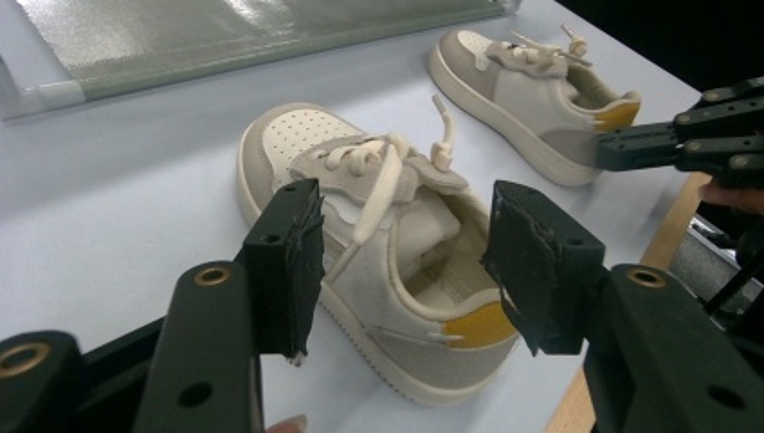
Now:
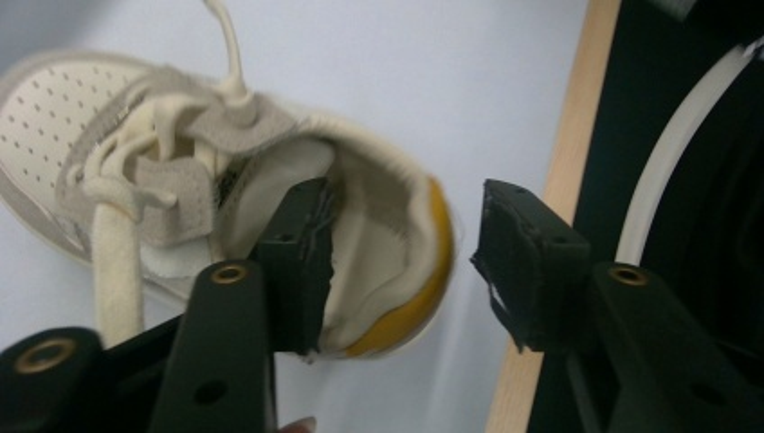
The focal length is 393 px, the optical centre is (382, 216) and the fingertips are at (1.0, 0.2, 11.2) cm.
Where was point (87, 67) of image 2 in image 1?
[335, 120]
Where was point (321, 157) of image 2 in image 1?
[452, 226]
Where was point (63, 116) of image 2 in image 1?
[314, 132]
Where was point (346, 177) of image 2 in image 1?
[450, 258]
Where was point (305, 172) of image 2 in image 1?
[438, 229]
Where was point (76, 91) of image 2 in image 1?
[326, 125]
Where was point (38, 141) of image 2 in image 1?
[293, 136]
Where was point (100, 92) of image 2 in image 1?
[339, 131]
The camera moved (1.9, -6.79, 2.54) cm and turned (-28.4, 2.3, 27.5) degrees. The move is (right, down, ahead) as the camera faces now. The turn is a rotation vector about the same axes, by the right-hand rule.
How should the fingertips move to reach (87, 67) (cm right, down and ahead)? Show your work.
Same point in image 1: (335, 120)
Lens distortion: small
Without the rotation = (335, 120) rotated by (28.4, -2.3, -27.5) degrees = (198, -79)
Shift in y = -79 - 67 = -146 px
Pixels from centre = -79 - 216 = -295 px
Depth = (focal length · move down - pixels from centre · move ahead) / shift = (393 · (-6.79) - (-295) · 2.54) / (-146) = (-2668.47 - (-749.3)) / (-146) = -1919.17 / (-146) = 13.1 cm
Right of the camera = (x - centre x) · depth / focal length = (87 - 382) · 13.1 / 393 = -9.8 cm
Down from the camera = (y - centre y) · depth / focal length = (67 - 216) · 13.1 / 393 = -5.0 cm
Offset = (right, down, depth) - fingertips = (-9.8, -5.0, 13.1) - (1.0, 0.2, 11.2) = (-10.8, -5.2, 1.9) cm
If I closed now, would that point be between the fingertips? no
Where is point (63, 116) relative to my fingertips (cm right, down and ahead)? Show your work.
Same point in image 1: (314, 132)
Lens distortion: small
Without the rotation = (314, 132) rotated by (28.4, -2.3, -27.5) degrees = (185, -48)
Shift in y = -48 - 116 = -164 px
Pixels from centre = -48 - 216 = -264 px
Depth = (focal length · move down - pixels from centre · move ahead) / shift = (393 · (-6.79) - (-264) · 2.54) / (-164) = (-2668.47 - (-670.56)) / (-164) = -1997.91 / (-164) = 12.2 cm
Right of the camera = (x - centre x) · depth / focal length = (63 - 382) · 12.2 / 393 = -9.9 cm
Down from the camera = (y - centre y) · depth / focal length = (116 - 216) · 12.2 / 393 = -3.1 cm
Offset = (right, down, depth) - fingertips = (-9.9, -3.1, 12.2) - (1.0, 0.2, 11.2) = (-10.9, -3.3, 1.0) cm
If I closed now, would that point be between the fingertips? no
